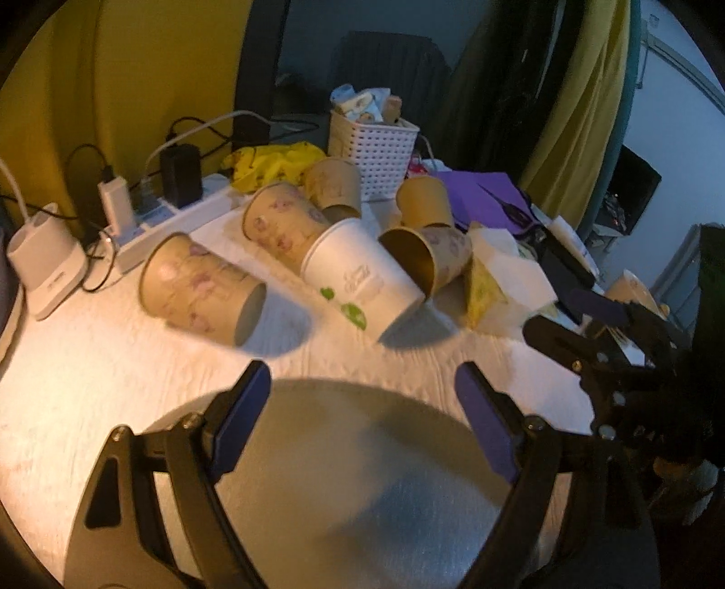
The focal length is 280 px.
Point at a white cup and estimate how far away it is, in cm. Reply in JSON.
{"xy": [345, 264], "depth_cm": 20.0}
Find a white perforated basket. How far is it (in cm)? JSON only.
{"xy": [381, 150], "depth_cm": 32.4}
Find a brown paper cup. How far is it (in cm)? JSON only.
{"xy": [205, 295], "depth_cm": 16.1}
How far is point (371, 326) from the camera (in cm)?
19.7
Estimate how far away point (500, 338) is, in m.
0.250
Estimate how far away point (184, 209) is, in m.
0.259
